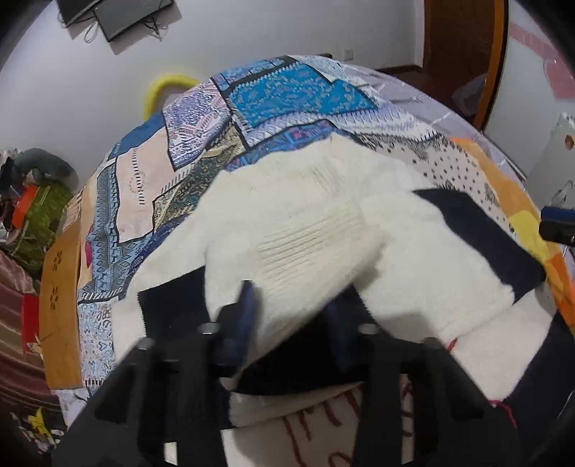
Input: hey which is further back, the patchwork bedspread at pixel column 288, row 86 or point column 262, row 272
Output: I'd go with the patchwork bedspread at pixel column 288, row 86.
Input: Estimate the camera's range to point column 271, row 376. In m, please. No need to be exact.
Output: About 0.11 m from the camera.
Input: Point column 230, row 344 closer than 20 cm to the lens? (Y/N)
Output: Y
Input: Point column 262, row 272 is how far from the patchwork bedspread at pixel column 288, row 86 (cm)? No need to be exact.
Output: ~48 cm
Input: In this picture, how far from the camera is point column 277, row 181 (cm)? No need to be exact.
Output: About 21 cm from the camera.
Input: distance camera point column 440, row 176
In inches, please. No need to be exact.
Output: About 10 in from the camera.
